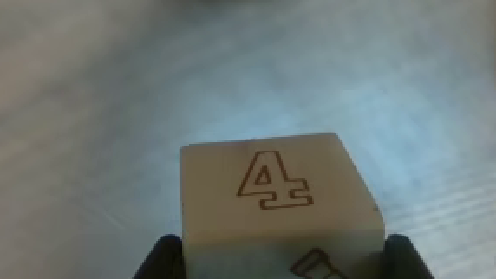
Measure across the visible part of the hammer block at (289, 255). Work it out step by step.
True size ≈ 3.0 cm
Opposite edges: (186, 263), (382, 249)
Apparent size = √((382 − 186)² + (263 − 249)²) = 196 px
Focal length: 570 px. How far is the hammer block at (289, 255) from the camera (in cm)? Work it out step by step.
Distance from the camera = focal length × true size ÷ apparent size = 570 × 3.0 ÷ 196 = 8.7 cm
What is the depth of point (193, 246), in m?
0.084
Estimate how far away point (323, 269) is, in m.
0.086
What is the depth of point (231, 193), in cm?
9.4
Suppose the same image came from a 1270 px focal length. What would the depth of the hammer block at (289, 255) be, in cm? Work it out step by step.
Distance from the camera = focal length × true size ÷ apparent size = 1270 × 3.0 ÷ 196 = 19.4 cm
